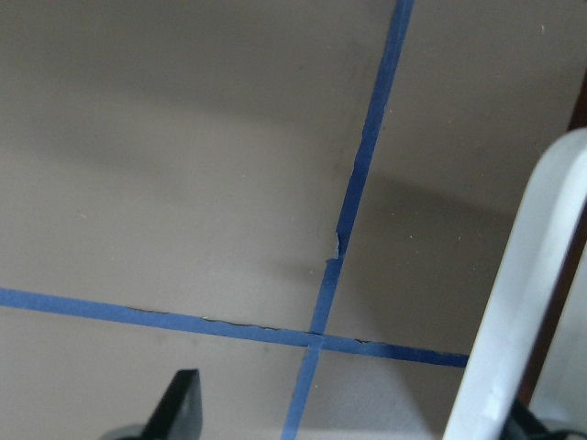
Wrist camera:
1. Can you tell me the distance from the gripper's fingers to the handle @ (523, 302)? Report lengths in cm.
7.3 cm away.
